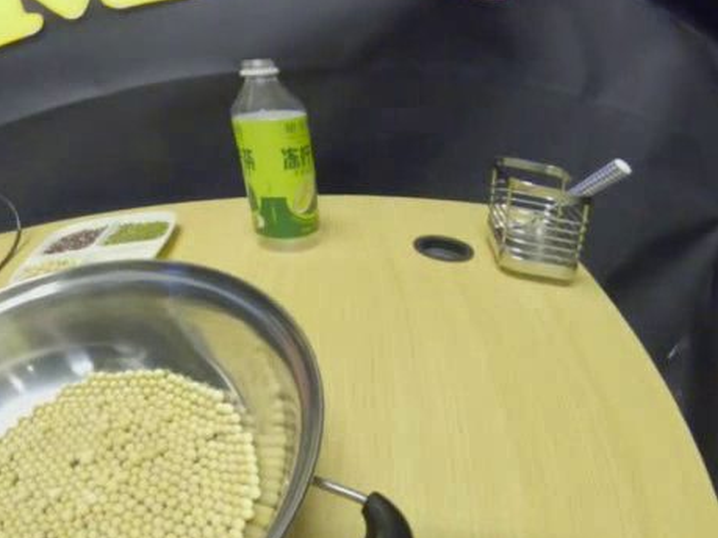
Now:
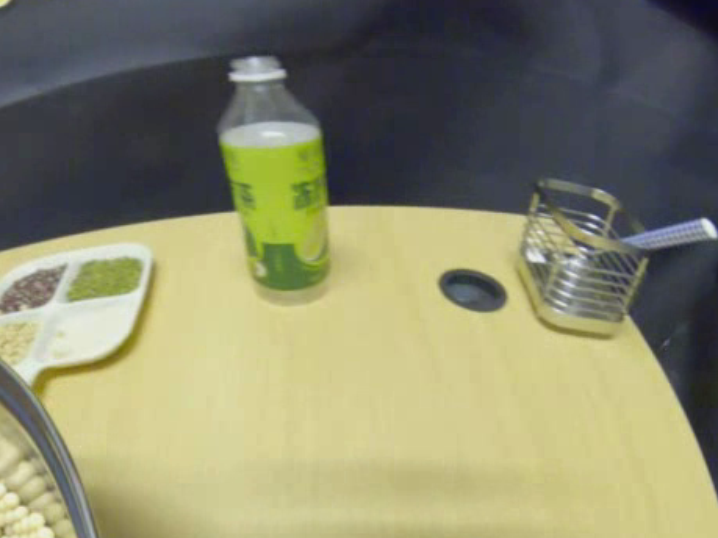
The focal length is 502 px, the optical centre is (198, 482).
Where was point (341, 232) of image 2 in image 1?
[334, 206]
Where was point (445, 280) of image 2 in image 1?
[420, 242]
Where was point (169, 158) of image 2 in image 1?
[203, 155]
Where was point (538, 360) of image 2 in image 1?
[502, 301]
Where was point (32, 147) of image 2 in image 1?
[90, 139]
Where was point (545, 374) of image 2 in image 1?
[499, 301]
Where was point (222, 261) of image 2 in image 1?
[235, 225]
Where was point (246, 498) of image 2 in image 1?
hidden
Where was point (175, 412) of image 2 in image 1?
hidden
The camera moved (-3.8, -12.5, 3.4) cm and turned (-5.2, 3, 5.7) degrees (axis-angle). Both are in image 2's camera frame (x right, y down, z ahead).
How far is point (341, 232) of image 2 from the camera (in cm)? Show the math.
In image 1: (334, 206)
Lens distortion: too large to triangulate
Estimated depth ≈ 39.0 cm
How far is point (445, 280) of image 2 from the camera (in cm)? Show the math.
In image 1: (420, 242)
Lens distortion: too large to triangulate
Estimated depth ≈ 33.4 cm
